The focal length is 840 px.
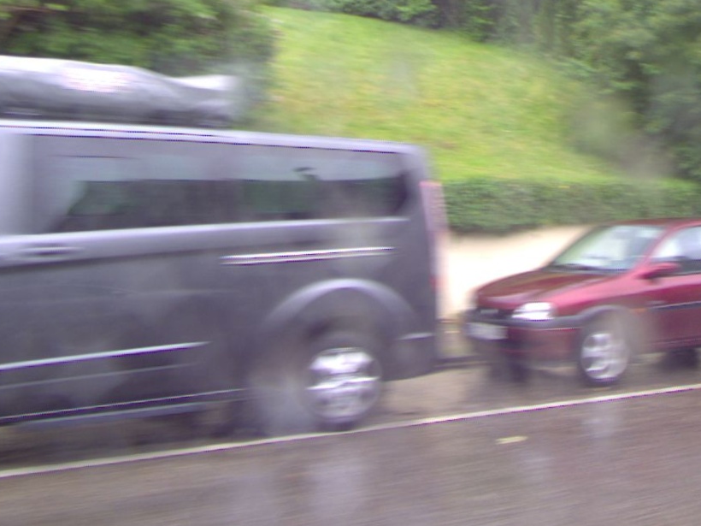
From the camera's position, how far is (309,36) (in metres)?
18.5

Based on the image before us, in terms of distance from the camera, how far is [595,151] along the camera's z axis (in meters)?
14.0

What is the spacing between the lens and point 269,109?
12712 millimetres

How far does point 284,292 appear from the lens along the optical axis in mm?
5568

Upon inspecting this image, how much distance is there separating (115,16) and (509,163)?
18.7 ft

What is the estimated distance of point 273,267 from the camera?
18.4 ft

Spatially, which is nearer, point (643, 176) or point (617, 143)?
point (643, 176)

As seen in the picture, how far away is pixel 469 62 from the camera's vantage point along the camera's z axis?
57.7 feet

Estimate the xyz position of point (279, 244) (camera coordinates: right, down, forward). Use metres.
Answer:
(-0.46, -0.12, 5.51)

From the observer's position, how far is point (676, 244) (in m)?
8.14

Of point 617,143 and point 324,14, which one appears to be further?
point 324,14

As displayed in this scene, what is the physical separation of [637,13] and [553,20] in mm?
8870

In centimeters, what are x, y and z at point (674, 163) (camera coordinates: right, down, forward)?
(515, -151, 1291)

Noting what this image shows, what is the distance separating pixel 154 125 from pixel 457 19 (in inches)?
724

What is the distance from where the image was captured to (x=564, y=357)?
712 centimetres

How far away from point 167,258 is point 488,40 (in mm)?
17266

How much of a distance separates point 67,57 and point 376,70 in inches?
290

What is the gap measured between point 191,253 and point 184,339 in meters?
0.51

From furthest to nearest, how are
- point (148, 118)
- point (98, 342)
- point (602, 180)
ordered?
point (602, 180)
point (148, 118)
point (98, 342)

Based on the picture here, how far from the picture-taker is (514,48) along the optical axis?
19624 mm

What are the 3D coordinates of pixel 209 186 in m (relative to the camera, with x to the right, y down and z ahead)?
(-0.89, -0.47, 5.48)

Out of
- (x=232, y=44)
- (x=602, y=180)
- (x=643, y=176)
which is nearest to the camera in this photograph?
(x=232, y=44)

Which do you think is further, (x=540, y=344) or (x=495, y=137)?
(x=495, y=137)
